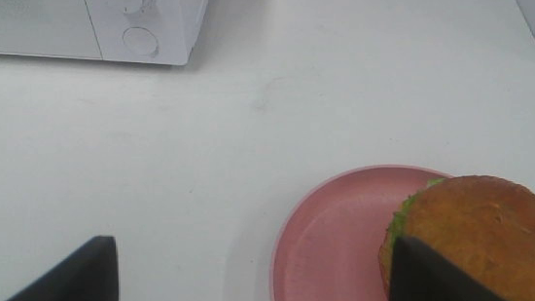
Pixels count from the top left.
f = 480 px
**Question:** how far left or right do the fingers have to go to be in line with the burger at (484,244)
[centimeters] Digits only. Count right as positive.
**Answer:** 14.0

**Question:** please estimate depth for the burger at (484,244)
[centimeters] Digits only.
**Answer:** 29.4

